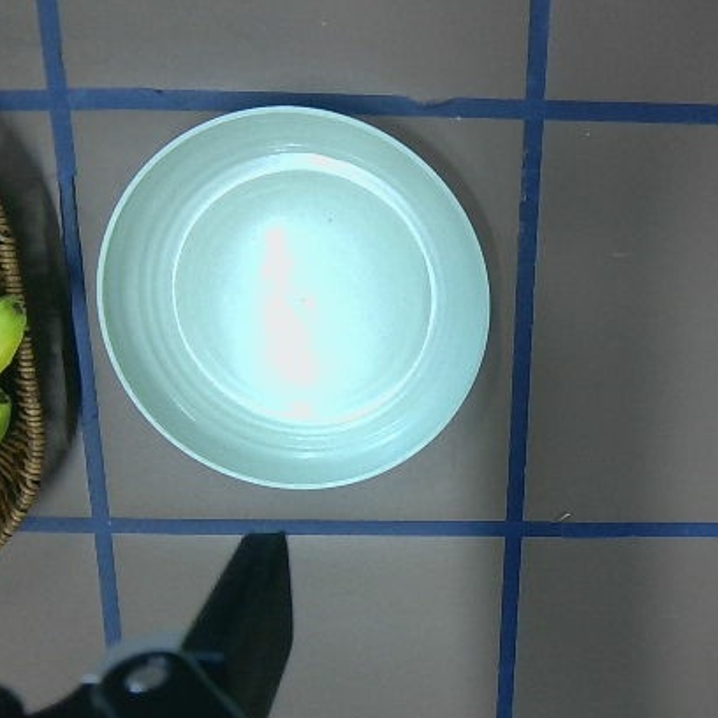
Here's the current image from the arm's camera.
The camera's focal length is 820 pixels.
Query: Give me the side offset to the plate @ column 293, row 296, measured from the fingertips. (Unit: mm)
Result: It's 114 millimeters left.
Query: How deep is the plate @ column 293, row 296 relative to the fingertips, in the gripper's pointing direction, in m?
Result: 0.277 meters along the approach axis.
